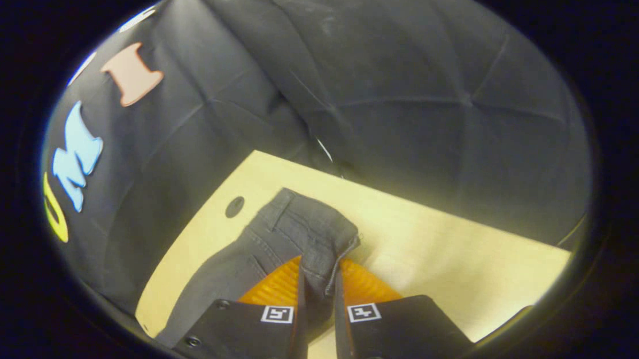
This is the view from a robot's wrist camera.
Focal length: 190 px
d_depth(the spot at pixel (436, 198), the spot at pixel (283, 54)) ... 4.1 in.
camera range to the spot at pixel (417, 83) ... 12.2 in.
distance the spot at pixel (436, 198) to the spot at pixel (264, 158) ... 20.6 in.
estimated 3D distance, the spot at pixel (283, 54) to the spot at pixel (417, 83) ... 14.1 in.
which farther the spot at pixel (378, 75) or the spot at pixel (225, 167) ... The spot at pixel (225, 167).
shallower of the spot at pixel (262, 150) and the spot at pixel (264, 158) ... The spot at pixel (264, 158).
